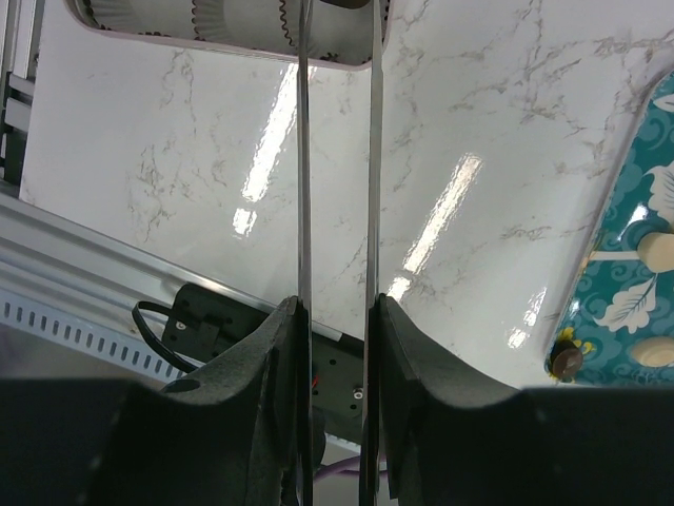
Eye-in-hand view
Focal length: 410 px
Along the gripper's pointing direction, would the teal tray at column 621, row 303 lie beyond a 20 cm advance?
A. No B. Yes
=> A
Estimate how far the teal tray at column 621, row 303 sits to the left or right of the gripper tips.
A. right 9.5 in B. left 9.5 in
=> A
